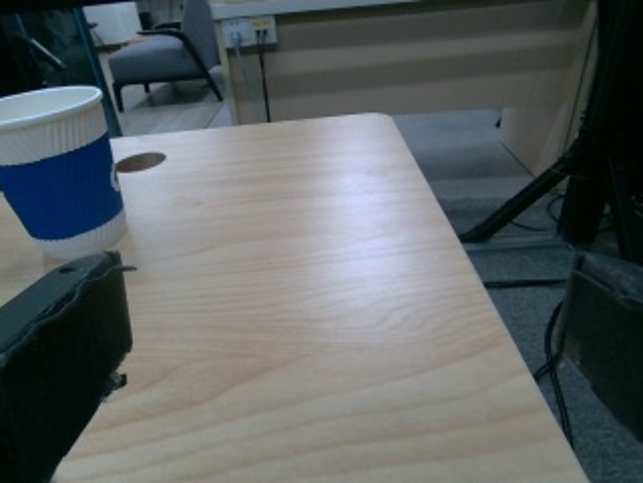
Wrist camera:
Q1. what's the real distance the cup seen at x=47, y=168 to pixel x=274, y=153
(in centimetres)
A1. about 20.2 centimeters

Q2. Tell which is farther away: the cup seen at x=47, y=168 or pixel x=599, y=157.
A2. pixel x=599, y=157

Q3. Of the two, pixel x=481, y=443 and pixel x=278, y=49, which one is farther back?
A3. pixel x=278, y=49

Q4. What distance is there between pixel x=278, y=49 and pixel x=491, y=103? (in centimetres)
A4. about 75.5 centimeters

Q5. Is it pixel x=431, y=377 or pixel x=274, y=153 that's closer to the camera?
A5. pixel x=431, y=377

